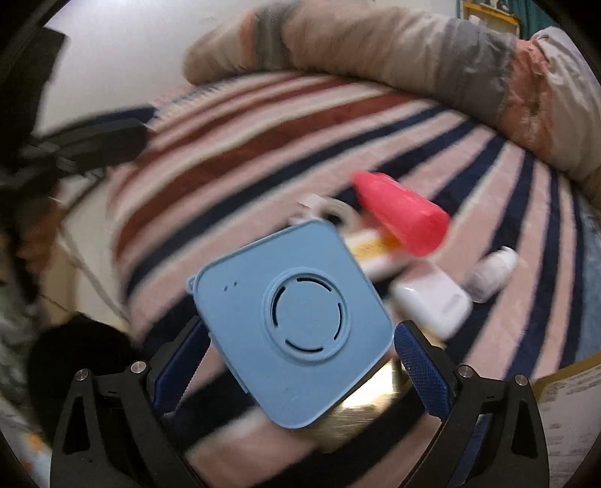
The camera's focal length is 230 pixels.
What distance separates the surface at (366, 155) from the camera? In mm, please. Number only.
240
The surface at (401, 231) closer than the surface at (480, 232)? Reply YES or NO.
YES
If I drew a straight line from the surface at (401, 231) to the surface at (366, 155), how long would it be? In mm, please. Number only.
155
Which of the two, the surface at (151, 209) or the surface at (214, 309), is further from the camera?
surface at (151, 209)
